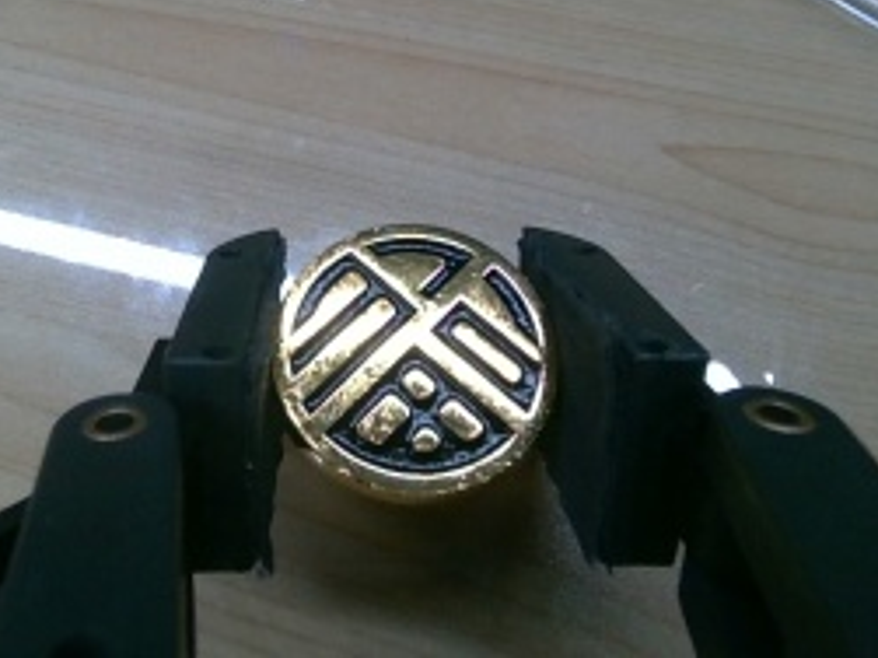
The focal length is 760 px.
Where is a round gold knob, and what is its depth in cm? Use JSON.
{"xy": [414, 365], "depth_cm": 8.2}
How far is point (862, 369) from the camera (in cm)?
11.7
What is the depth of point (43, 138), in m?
0.137
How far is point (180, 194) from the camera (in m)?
0.132
